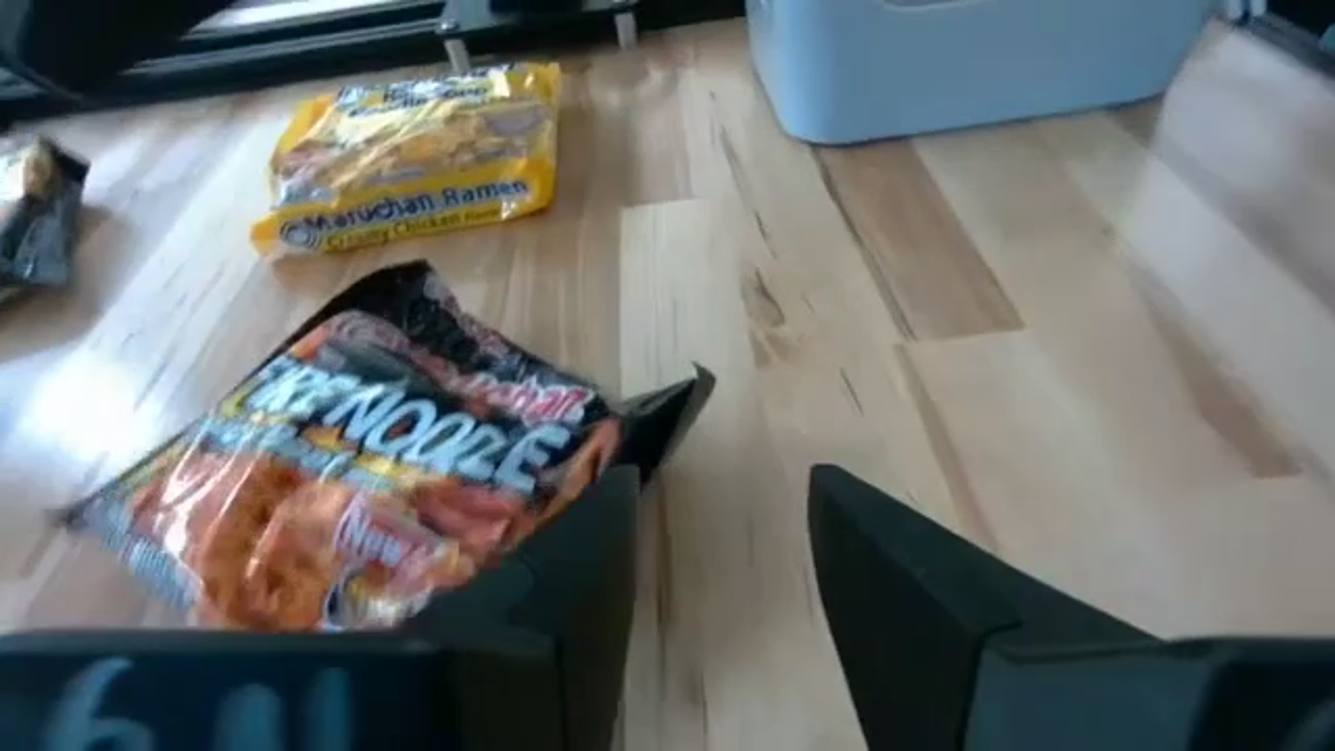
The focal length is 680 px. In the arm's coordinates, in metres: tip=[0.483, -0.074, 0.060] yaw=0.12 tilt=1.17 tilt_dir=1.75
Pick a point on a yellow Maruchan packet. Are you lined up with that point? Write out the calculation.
Yellow Maruchan packet: at (409, 157)
Where the gripper would land if lowered vertically: (753, 670)
Offset right in the image ≈ -0.126 m
Offset up in the image ≈ 0.202 m
Image right, in the arm's axes = (cos(yaw), sin(yaw)) = (cos(0.12), sin(0.12)) = (0.993, 0.120)
Image up, in the arm's axes = (-sin(yaw), cos(yaw)) = (-0.120, 0.993)
Move = offset right × image right + offset up × image up = -0.126 × (0.993, 0.120) + 0.202 × (-0.120, 0.993) = (-0.149, 0.185) m
Target = tip + move = (0.483, -0.074) + (-0.149, 0.185) = (0.334, 0.111) m
Distance to move = √((-0.149)² + 0.185²) = 0.238 m
Lined up (within 0.02 m)? 0.238 ≥ 0.02, so no
